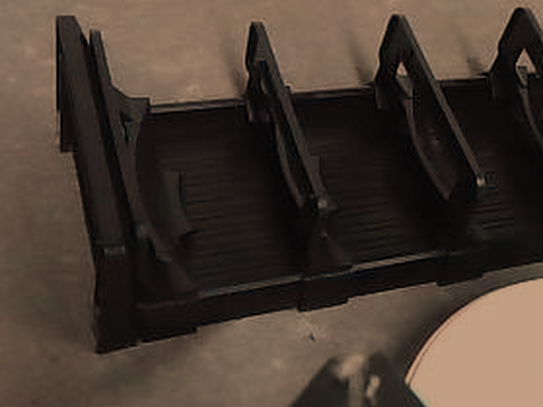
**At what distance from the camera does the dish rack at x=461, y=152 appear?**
I'd say 37.1 centimetres.

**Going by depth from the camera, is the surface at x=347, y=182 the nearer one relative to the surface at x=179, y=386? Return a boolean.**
false

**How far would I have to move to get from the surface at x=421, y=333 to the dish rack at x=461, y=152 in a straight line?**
9.1 centimetres or so.

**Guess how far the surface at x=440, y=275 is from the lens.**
42.0 centimetres or so.

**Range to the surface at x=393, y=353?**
It's 40.0 centimetres away.

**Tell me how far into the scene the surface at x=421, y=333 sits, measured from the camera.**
I'd say 40.9 centimetres.

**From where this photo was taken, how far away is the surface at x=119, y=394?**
36.9 centimetres from the camera.

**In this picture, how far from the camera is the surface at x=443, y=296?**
Looks like 42.1 centimetres.

